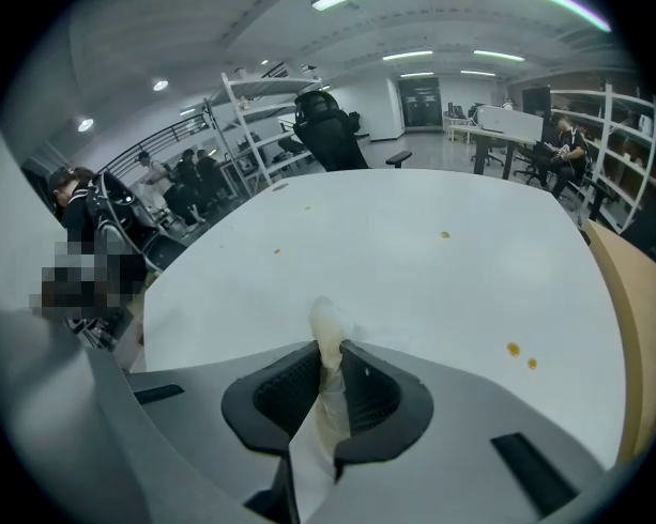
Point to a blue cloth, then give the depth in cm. This image doesn't seem to have a blue cloth in it.
What's the straight distance from point (445,264) over to point (438,246)? 2.7 centimeters
Does this frame include the tabletop? yes
